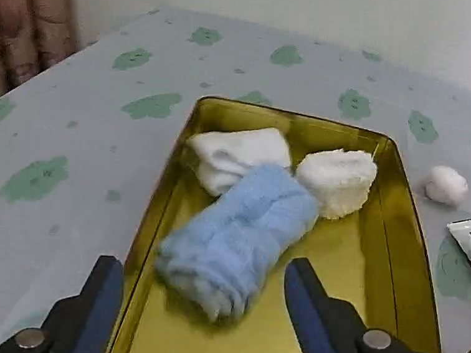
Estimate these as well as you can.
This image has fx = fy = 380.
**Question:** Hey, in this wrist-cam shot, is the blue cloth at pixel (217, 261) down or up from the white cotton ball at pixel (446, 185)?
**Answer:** down

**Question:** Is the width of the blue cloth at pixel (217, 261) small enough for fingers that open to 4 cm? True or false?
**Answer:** false

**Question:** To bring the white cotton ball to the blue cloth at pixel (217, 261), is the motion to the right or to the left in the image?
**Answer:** left

